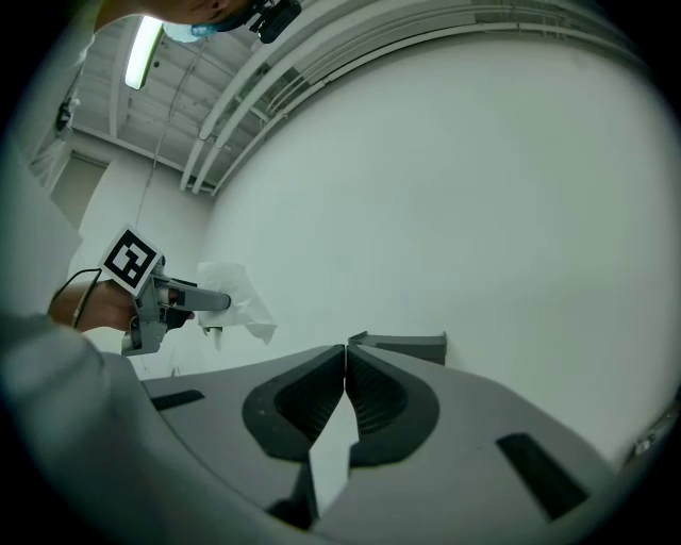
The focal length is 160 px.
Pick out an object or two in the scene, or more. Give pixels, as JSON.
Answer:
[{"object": "tube light", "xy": [142, 50]}]

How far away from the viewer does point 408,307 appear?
0.317 m

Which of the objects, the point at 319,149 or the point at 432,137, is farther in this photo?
the point at 319,149

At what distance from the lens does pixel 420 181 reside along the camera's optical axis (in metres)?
0.345

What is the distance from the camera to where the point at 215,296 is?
19.2 cm

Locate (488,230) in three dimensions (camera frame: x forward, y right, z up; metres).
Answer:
(0.250, 0.285, 0.072)

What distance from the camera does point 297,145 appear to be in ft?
2.460

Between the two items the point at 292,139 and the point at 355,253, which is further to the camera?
the point at 292,139

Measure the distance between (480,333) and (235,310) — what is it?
419 mm

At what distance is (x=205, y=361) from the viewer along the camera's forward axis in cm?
98.7

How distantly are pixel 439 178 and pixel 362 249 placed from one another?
0.258 metres

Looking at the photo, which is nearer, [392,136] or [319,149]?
[392,136]

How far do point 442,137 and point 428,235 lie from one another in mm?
295

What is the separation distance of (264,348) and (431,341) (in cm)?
59.1

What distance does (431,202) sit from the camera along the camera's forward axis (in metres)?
0.324

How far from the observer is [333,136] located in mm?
582

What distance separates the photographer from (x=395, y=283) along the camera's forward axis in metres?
0.342

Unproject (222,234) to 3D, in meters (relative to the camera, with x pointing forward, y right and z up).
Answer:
(1.121, -0.991, 0.265)
